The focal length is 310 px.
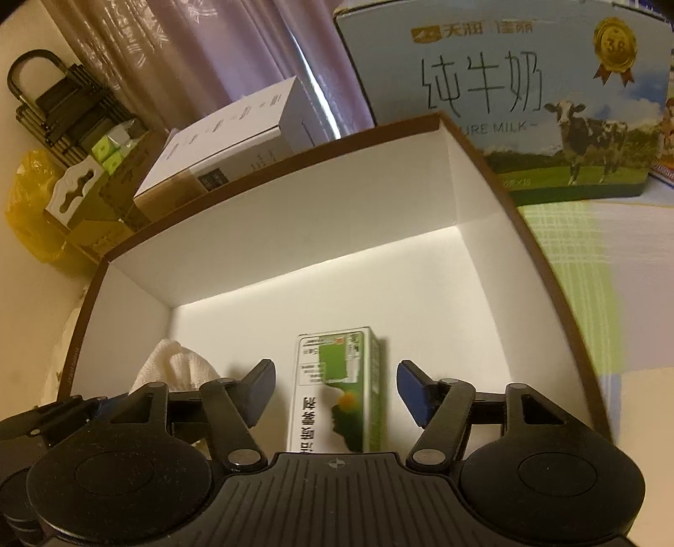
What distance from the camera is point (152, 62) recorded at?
93.8cm

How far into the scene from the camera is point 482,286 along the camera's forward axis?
0.759 ft

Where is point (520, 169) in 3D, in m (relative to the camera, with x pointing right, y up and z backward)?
(0.156, 0.104, -0.222)

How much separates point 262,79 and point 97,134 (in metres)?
0.89

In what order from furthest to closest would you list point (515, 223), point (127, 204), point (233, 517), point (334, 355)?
point (127, 204)
point (334, 355)
point (515, 223)
point (233, 517)

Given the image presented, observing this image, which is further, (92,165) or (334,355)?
(92,165)

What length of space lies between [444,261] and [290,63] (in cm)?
109.6

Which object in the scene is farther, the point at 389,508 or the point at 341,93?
the point at 341,93

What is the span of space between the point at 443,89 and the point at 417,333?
0.18 meters

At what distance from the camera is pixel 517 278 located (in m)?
0.14

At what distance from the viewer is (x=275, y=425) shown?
22.6 centimetres

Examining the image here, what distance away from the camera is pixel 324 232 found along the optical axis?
0.27 metres

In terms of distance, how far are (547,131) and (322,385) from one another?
25.7 centimetres

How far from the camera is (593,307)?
0.609 feet

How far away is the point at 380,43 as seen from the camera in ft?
0.50

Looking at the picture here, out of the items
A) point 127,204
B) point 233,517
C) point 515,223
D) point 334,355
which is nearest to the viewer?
point 233,517

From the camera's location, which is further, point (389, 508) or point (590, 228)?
point (590, 228)

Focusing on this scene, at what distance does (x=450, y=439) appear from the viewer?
0.06m

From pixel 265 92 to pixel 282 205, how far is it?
155 mm

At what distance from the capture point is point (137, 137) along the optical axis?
0.90 m

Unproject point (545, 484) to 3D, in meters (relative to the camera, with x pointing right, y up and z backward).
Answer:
(0.040, -0.037, -0.042)

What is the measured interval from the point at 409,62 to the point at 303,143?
0.13m

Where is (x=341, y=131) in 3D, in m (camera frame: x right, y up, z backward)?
(0.016, 0.649, -1.164)
